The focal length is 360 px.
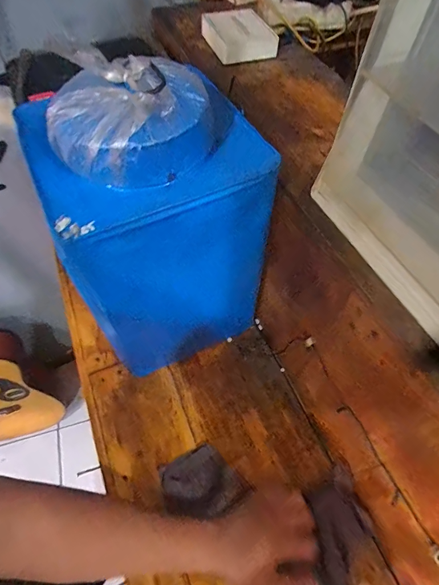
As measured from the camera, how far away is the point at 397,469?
0.38 metres

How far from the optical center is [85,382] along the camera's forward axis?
59.4cm

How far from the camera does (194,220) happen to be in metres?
0.37

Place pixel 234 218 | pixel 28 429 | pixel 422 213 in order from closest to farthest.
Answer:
pixel 422 213, pixel 234 218, pixel 28 429

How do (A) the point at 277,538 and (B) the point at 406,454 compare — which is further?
(A) the point at 277,538

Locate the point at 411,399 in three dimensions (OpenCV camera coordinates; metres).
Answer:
(0.176, 0.099, 0.327)

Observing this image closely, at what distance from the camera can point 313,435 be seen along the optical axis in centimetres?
54.4

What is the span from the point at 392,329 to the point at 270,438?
0.995ft

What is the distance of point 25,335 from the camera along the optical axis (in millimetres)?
1302

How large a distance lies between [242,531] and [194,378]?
22.3 centimetres

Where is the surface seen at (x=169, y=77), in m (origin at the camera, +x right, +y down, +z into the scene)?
(-0.046, -0.198, 0.329)

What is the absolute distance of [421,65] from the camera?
0.30 metres

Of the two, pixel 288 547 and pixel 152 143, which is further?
pixel 288 547

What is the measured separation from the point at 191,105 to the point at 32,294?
1.10 metres

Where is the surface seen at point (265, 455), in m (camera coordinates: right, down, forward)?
(0.070, 0.247, 0.539)

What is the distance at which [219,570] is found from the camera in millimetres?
421

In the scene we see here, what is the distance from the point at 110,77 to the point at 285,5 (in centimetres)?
44.9

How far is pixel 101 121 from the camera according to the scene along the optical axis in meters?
0.31

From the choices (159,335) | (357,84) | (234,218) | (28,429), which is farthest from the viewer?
(28,429)

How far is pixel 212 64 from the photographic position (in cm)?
58.6

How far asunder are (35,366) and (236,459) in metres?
1.15

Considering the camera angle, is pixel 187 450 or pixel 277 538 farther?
pixel 187 450

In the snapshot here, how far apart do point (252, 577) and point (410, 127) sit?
1.686 ft
